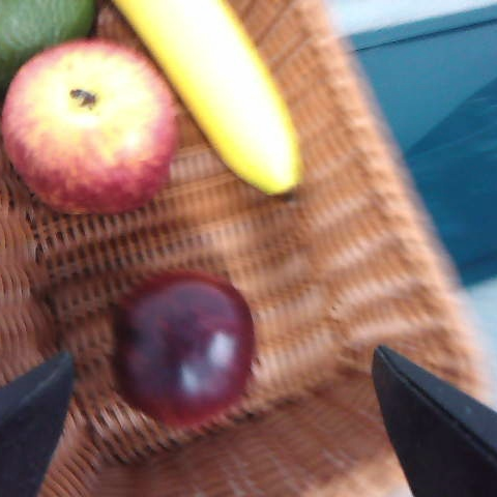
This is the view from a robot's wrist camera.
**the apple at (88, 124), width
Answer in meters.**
Maybe 0.067m.

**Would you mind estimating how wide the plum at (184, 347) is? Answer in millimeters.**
I'd estimate 53mm.

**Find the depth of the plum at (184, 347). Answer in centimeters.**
Looks like 17.1cm.

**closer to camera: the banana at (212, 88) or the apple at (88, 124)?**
The apple is nearer.

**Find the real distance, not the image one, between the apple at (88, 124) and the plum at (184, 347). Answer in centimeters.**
It's about 8.9cm.

